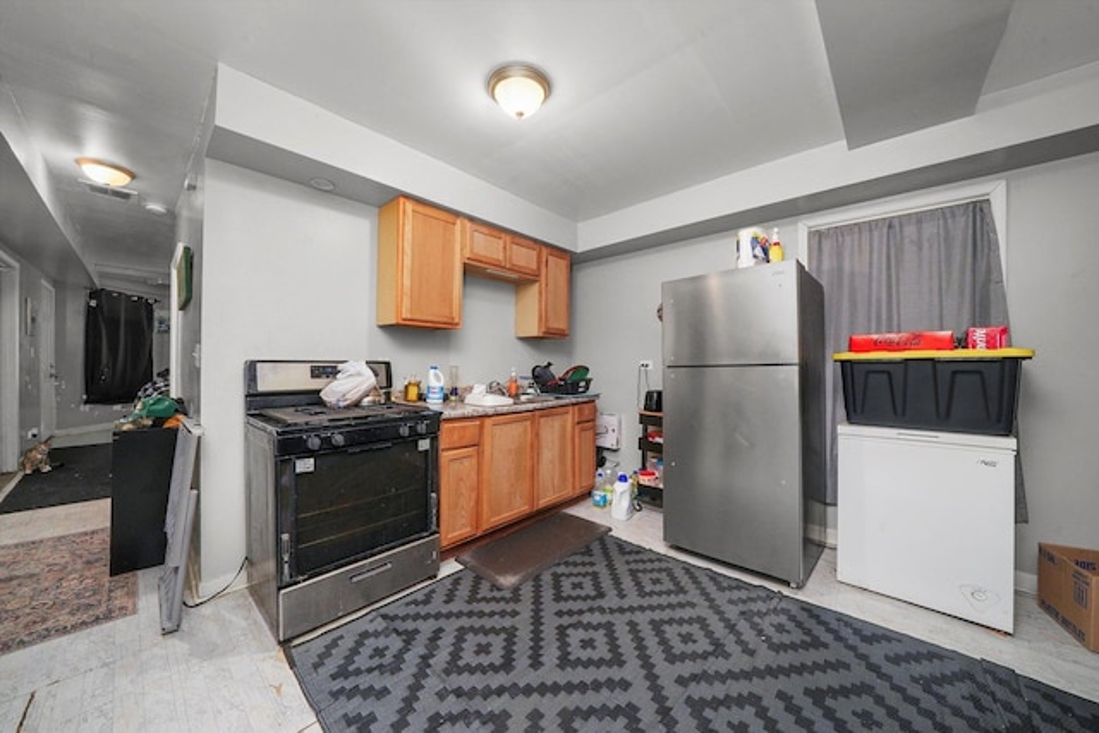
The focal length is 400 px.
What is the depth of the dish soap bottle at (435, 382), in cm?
284.0
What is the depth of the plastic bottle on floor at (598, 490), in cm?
353.7
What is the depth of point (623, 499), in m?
3.217
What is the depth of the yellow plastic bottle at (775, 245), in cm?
249.0
